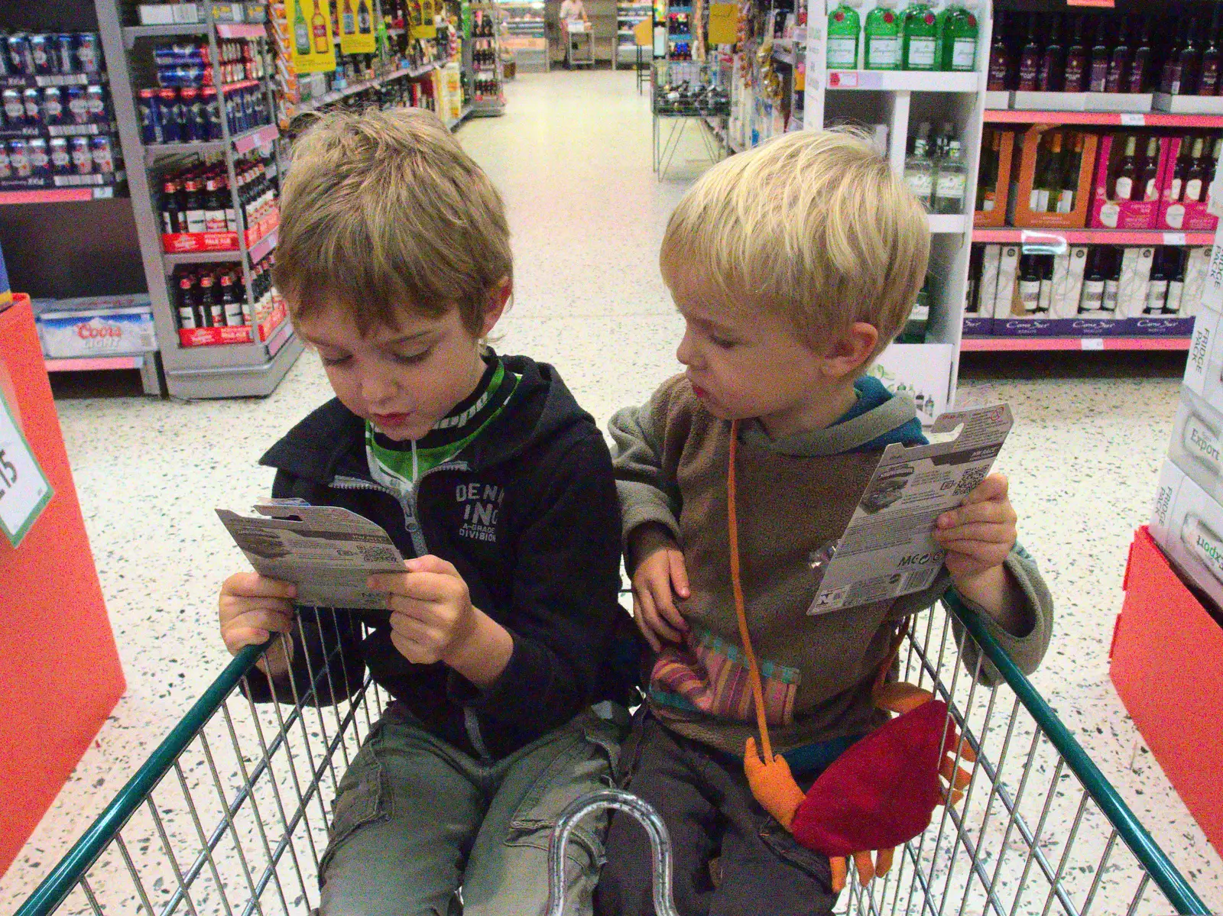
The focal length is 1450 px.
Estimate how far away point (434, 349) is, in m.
2.00
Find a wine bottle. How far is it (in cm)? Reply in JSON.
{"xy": [998, 56], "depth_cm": 469.9}
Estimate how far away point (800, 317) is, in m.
1.93
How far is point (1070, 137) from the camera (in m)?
4.88
